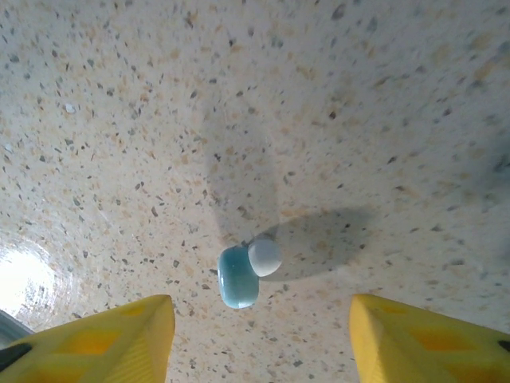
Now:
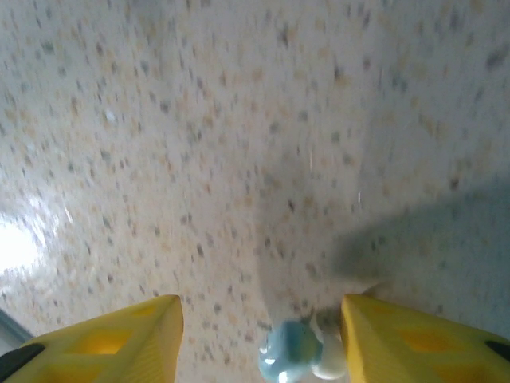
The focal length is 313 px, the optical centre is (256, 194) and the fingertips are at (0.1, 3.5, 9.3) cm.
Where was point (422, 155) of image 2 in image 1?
[304, 96]
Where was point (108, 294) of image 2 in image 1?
[85, 270]
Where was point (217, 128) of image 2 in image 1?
[152, 103]
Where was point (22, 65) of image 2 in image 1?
out of view
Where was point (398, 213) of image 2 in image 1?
[298, 148]
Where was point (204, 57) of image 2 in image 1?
[134, 47]
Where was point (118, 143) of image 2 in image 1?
[78, 129]
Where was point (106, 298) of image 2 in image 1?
[84, 274]
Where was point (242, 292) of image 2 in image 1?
[193, 242]
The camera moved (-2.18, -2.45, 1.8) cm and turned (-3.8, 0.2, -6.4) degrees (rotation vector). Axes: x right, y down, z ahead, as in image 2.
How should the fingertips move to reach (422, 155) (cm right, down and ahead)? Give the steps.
Same point in image 1: (304, 96)
Lens distortion: small
Corrected for the turn = (304, 96) rotated by (3.8, -0.2, 6.4) degrees = (316, 79)
Shift in x = 316 − 422 = -106 px
Pixels from centre = 316 − 256 = 60 px
Depth = (focal length × move right − pixels from centre × move ahead) / shift = (313 × (-2.18) − 60 × 1.8) / (-106) = (-682.34 − 108) / (-106) = -790.34 / (-106) = 7.5 cm
Right of the camera = (x − centre x) × depth / focal length = (422 − 256) × 7.5 / 313 = 4.0 cm
Down from the camera = (y − centre y) × depth / focal length = (155 − 194) × 7.5 / 313 = -0.9 cm
From the fingertips = (right, down, depth) − fingertips = (4.0, -0.9, 7.5) − (0.1, 3.5, 9.3) = (3.9, -4.4, -1.8) cm
Would closing now pinch that exact spot? no
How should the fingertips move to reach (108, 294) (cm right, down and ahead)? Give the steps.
Same point in image 1: (85, 270)
Lens distortion: small
Corrected for the turn = (85, 270) rotated by (3.8, -0.2, 6.4) degrees = (79, 229)
Shift in y = 229 − 294 = -65 px
Pixels from centre = 229 − 194 = 35 px
Depth = (focal length × move down − pixels from centre × move ahead) / shift = (313 × (-2.45) − 35 × 1.8) / (-65) = (-766.85 − 63) / (-65) = -829.85 / (-65) = 12.8 cm
Right of the camera = (x − centre x) × depth / focal length = (108 − 256) × 12.8 / 313 = -6.1 cm
Down from the camera = (y − centre y) × depth / focal length = (294 − 194) × 12.8 / 313 = 4.1 cm
From the fingertips = (right, down, depth) − fingertips = (-6.1, 4.1, 12.8) − (0.1, 3.5, 9.3) = (-6.2, 0.6, 3.5) cm
Would closing now pinch that exact spot? no
